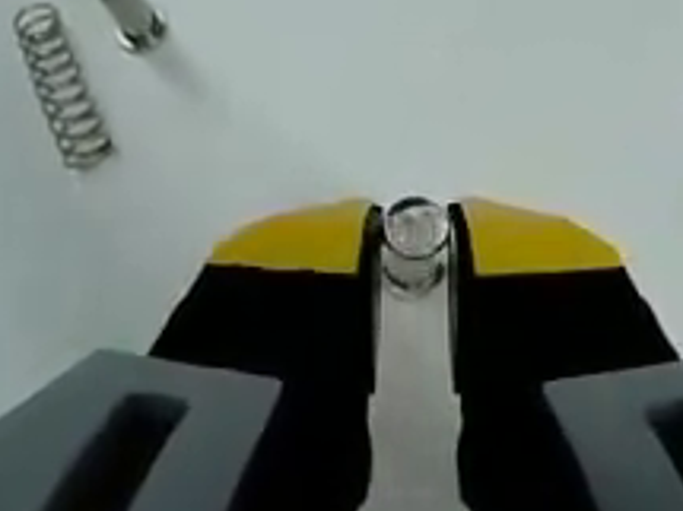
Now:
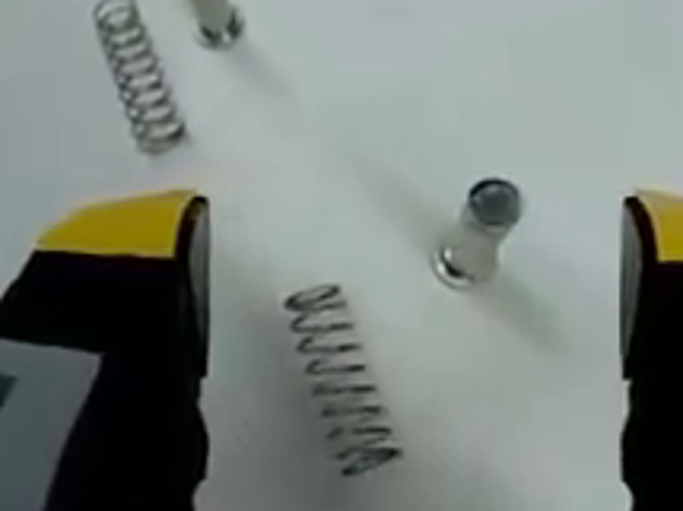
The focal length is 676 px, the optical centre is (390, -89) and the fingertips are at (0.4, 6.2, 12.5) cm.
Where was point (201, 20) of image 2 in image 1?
[122, 25]
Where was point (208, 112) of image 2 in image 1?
[134, 122]
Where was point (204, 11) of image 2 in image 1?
[123, 16]
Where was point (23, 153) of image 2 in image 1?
out of view
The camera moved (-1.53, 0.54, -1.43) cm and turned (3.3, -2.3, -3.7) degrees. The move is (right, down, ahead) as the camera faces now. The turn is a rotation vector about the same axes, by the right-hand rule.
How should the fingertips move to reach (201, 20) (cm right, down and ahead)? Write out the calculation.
Same point in image 1: (122, 25)
Lens distortion: too large to triangulate
Depth ≈ 20.1 cm
Right of the camera ≈ -5.8 cm
Down from the camera ≈ 3.4 cm
From the fingertips = (right, down, depth) - fingertips = (-5.8, 3.4, 20.1) - (0.4, 6.2, 12.5) = (-6.2, -2.8, 7.6) cm
Would closing now pinch that exact spot? no
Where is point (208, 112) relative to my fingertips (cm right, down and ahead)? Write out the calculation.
Same point in image 1: (134, 122)
Lens distortion: too large to triangulate
Depth ≈ 19.1 cm
Right of the camera ≈ -5.5 cm
Down from the camera ≈ 6.1 cm
From the fingertips = (right, down, depth) - fingertips = (-5.5, 6.1, 19.1) - (0.4, 6.2, 12.5) = (-5.9, -0.1, 6.6) cm
Would closing now pinch that exact spot? no
